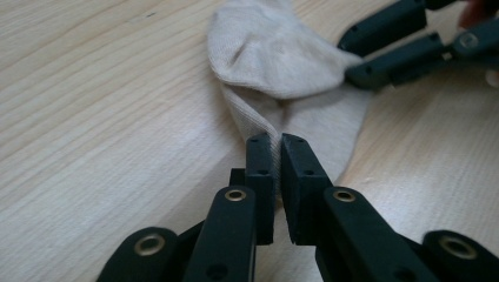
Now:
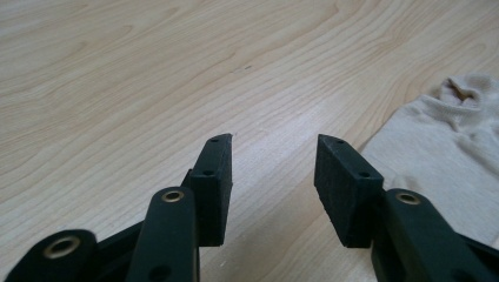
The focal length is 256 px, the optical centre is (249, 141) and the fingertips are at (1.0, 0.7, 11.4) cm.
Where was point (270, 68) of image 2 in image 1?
[181, 16]
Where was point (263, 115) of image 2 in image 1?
[166, 81]
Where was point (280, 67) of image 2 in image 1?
[195, 14]
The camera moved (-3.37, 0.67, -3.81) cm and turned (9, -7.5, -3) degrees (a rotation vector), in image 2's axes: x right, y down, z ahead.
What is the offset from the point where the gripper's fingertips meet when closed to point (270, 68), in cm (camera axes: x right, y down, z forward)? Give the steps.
Match in image 1: (181, 16)
Lens distortion: small
Corrected for the turn = (181, 16) rotated by (-9, 7.5, 3) degrees = (224, 63)
Parallax in x = 224 - 270 = -46 px
Pixels from centre = 224 - 249 = -25 px
Depth = (focal length × move right - pixels from centre × move ahead) / parallax = (256 × (-3.37) - (-25) × (-3.81)) / (-46) = (-862.72 - 95.25) / (-46) = -957.97 / (-46) = 20.8 cm
Right of the camera = (x - centre x) × depth / focal length = (270 - 249) × 20.8 / 256 = 1.7 cm
Down from the camera = (y - centre y) × depth / focal length = (68 - 141) × 20.8 / 256 = -5.9 cm
Offset = (right, down, depth) - fingertips = (1.7, -5.9, 20.8) - (1.0, 0.7, 11.4) = (0.7, -6.6, 9.4) cm
Is that point where the fingertips would close? no
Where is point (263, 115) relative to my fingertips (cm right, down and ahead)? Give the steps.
Match in image 1: (166, 81)
Lens distortion: small
Corrected for the turn = (166, 81) rotated by (-9, 7.5, 3) degrees = (205, 120)
Parallax in x = 205 - 263 = -58 px
Pixels from centre = 205 - 249 = -44 px
Depth = (focal length × move right - pixels from centre × move ahead) / parallax = (256 × (-3.37) - (-44) × (-3.81)) / (-58) = (-862.72 - 167.64) / (-58) = -1030.36 / (-58) = 17.8 cm
Right of the camera = (x - centre x) × depth / focal length = (263 - 249) × 17.8 / 256 = 1.0 cm
Down from the camera = (y - centre y) × depth / focal length = (115 - 141) × 17.8 / 256 = -1.8 cm
Offset = (right, down, depth) - fingertips = (1.0, -1.8, 17.8) - (1.0, 0.7, 11.4) = (0.0, -2.5, 6.4) cm
Is that point where the fingertips would close? no
